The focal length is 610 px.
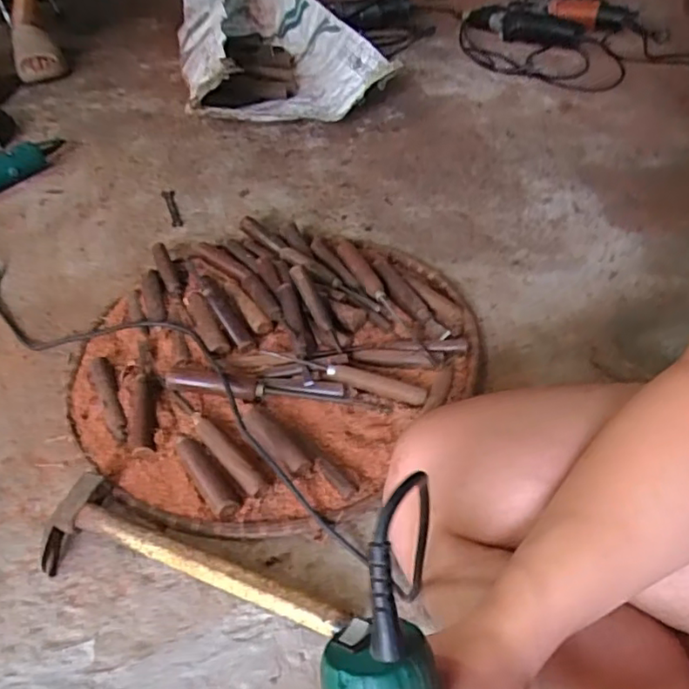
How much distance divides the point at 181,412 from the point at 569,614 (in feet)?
1.591

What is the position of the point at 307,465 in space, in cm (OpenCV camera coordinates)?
(-3.8, 12.7, 63.1)

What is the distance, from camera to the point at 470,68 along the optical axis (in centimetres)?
132.0

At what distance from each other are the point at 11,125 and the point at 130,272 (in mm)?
442

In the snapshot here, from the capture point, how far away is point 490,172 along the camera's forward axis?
1082mm

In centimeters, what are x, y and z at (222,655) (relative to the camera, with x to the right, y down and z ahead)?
(-10.5, 26.8, 51.7)

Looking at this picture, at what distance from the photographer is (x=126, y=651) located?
0.521 m

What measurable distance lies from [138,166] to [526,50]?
0.894 m

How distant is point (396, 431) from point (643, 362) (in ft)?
1.030

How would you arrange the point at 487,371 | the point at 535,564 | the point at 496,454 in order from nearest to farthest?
1. the point at 535,564
2. the point at 496,454
3. the point at 487,371

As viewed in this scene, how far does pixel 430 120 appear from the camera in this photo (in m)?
1.197

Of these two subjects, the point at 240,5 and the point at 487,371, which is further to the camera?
the point at 240,5

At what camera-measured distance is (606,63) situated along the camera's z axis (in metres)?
1.319

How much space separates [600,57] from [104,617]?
1411 millimetres

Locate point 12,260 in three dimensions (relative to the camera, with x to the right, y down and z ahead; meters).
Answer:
(-0.478, -0.120, 0.894)

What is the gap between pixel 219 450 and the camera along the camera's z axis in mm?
652

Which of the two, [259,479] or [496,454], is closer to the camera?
[496,454]

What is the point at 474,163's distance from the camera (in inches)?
43.46

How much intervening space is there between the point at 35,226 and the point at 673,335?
0.937 meters

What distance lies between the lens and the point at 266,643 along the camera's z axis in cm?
52.2

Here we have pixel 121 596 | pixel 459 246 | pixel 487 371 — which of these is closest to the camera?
pixel 121 596

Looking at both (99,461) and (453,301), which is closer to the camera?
(99,461)

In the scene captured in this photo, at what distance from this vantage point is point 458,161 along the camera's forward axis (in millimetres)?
1115
